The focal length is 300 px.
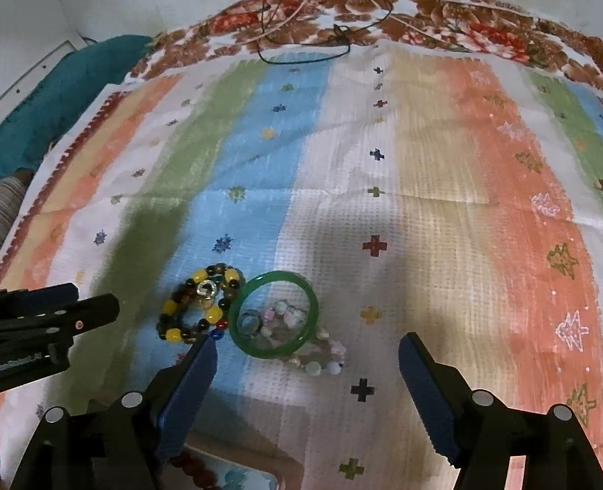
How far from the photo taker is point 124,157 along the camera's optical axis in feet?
1.372

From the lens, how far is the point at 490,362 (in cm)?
17.4

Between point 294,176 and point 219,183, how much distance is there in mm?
88

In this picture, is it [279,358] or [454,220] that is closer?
[279,358]

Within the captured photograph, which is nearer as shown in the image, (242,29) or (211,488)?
(211,488)

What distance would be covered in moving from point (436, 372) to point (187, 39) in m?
0.952

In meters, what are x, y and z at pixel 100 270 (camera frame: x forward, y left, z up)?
(0.290, 0.233, -0.026)

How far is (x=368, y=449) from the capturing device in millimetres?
159

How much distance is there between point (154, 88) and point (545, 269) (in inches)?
30.22

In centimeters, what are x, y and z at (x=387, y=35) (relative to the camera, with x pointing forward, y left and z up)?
(50.8, -17.7, 45.3)

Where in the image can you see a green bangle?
[275,315]

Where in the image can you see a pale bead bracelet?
(318, 358)

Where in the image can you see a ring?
(248,323)

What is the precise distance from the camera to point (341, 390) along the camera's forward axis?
18.7 cm

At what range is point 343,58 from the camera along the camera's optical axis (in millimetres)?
468

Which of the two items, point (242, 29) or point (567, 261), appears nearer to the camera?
point (567, 261)

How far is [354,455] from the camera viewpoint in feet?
0.523

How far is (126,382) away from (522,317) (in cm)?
33.8

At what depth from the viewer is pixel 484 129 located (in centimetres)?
31.3

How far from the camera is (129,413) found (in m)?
0.065

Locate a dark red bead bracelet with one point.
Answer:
(203, 483)
